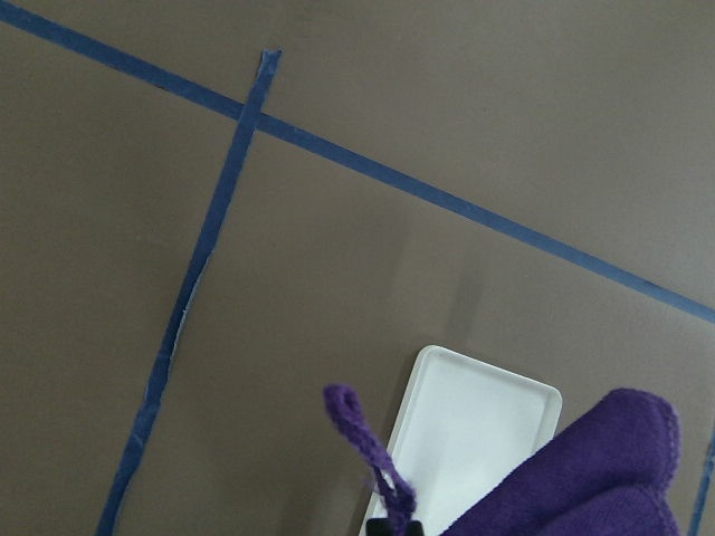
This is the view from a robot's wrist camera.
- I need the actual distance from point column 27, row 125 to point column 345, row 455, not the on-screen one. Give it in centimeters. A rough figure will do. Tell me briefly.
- Point column 27, row 125 and point column 345, row 455 sit about 24 cm from each other.
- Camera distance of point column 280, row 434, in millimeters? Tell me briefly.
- From the viewpoint of this photo, point column 280, row 434 is 295 mm away.
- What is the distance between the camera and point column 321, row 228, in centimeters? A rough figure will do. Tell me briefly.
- The estimated depth of point column 321, row 228 from the camera is 30 cm.
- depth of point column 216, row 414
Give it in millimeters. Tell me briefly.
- The camera sees point column 216, row 414 at a depth of 284 mm.
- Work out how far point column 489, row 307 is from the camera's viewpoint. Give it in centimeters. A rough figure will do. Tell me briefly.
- The camera sees point column 489, row 307 at a depth of 34 cm.
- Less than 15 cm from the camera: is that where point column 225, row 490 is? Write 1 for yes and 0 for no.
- 0
